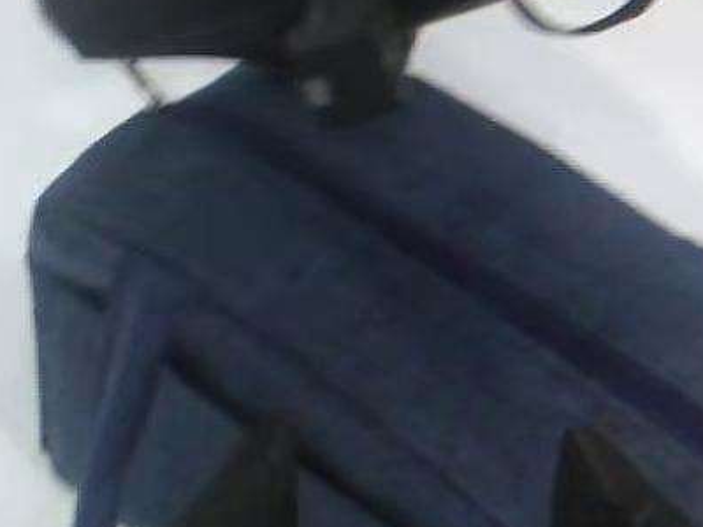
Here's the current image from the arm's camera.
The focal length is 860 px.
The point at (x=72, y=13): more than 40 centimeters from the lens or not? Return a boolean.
false
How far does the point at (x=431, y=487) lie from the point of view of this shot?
approx. 18.0 centimeters
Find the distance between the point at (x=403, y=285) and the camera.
approx. 20.2 centimeters
